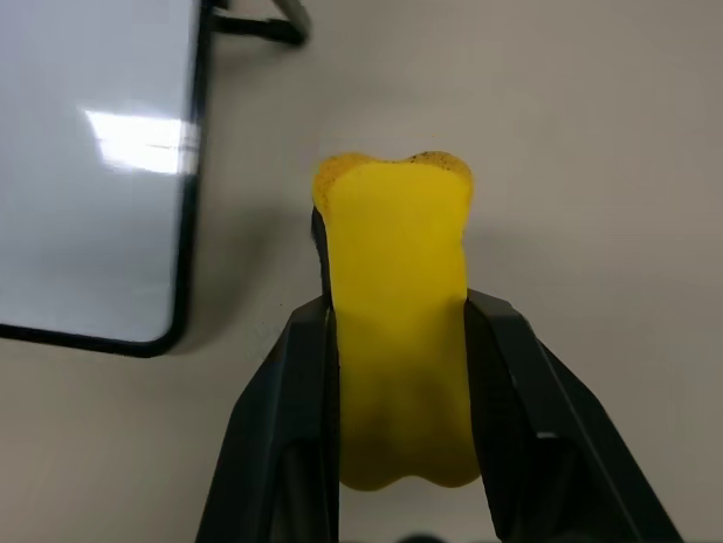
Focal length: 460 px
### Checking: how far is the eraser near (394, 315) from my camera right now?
It's about 9.0 cm away.

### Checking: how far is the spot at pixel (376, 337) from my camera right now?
It's about 8.9 cm away.

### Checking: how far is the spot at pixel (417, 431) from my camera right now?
It's about 8.8 cm away.

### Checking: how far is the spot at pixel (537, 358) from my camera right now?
It's about 7.2 cm away.

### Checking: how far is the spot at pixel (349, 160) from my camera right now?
It's about 9.6 cm away.

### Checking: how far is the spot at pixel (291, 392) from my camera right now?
It's about 6.6 cm away.

